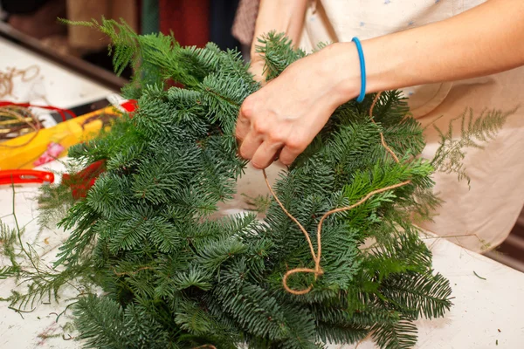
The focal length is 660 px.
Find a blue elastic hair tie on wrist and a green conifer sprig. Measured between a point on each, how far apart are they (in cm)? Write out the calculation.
Blue elastic hair tie on wrist: at (361, 69), depth ≈ 58.5 cm
Green conifer sprig: at (466, 140), depth ≈ 65.7 cm
Difference across the image ≈ 12.9 cm
Depth difference = 65.7 − 58.5 = 7.2 cm
Total distance = √(difference across the image² + depth difference²) = √(12.9² + 7.2²) = 14.8 cm
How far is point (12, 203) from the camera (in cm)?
76.5
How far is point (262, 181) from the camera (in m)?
0.802
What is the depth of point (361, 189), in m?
0.579
